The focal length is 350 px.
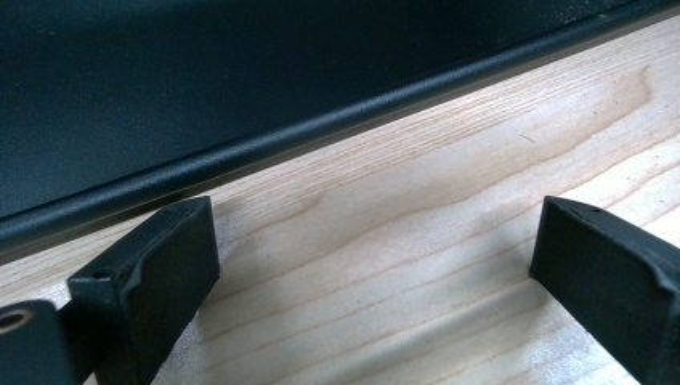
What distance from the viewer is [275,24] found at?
169 mm

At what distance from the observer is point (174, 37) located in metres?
0.17

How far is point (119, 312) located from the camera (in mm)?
60

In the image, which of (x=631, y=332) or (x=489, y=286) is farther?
(x=489, y=286)

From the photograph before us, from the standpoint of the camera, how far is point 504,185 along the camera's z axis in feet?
0.44

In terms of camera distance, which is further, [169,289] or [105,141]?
[105,141]

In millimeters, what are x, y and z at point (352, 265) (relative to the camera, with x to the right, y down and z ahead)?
(4, 25, 121)

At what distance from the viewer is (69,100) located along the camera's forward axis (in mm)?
150

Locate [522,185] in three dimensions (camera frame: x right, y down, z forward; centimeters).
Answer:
(7.0, -0.3, 13.3)

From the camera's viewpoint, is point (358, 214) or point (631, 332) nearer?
point (631, 332)

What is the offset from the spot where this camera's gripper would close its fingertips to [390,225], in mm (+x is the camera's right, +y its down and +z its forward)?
(9, 4, 13)

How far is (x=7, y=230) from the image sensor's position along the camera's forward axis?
0.11 metres

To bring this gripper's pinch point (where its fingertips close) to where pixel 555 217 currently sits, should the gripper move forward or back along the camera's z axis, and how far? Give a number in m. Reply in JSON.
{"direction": "back", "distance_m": 0.028}

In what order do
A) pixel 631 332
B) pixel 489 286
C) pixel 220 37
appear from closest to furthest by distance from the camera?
pixel 631 332, pixel 489 286, pixel 220 37

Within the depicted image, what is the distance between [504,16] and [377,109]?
0.09 meters

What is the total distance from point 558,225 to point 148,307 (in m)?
0.09

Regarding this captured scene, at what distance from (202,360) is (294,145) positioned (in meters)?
0.08

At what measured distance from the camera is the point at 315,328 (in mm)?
114

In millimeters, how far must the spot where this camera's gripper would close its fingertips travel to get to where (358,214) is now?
15

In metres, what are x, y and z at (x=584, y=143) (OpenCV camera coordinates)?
(0.099, -0.020, 0.140)

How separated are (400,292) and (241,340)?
0.05m

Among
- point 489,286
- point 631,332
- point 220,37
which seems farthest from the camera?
point 220,37

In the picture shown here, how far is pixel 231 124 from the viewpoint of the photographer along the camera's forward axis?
0.470ft

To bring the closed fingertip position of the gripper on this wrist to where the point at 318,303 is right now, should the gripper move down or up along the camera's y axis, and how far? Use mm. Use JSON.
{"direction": "down", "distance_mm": 30}

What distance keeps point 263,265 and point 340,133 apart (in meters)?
0.06

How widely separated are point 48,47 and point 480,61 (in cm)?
19.8

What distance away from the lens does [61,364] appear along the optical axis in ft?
0.16
